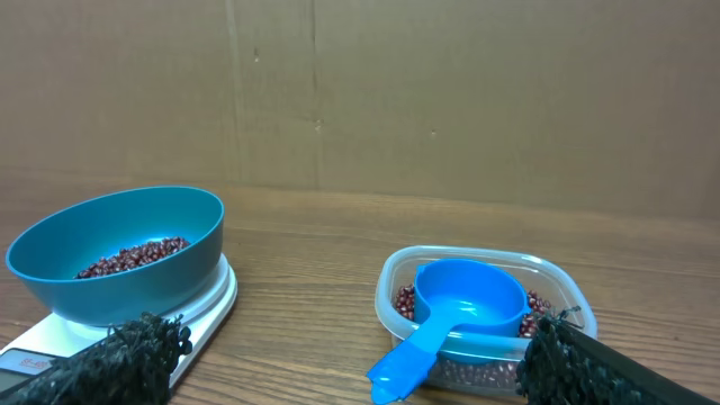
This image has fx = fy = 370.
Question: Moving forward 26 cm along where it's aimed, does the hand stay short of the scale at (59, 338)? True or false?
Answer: false

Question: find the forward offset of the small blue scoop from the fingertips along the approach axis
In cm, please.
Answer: I'd say 18.9 cm.

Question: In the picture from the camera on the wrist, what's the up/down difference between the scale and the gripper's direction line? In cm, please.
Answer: Go 16.5 cm down.

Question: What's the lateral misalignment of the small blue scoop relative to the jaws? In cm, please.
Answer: Around 10.1 cm to the right.

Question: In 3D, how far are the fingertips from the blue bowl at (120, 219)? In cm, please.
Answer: Something like 38.8 cm.

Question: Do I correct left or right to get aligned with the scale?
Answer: The answer is left.

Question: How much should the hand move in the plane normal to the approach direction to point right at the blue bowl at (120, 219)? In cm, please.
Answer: The gripper should go 25.5 cm to the left and 10.9 cm down.

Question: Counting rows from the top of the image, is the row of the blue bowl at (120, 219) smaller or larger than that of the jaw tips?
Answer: The row number is smaller for the blue bowl at (120, 219).

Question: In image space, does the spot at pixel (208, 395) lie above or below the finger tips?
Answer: In the photo, the spot at pixel (208, 395) is below the finger tips.

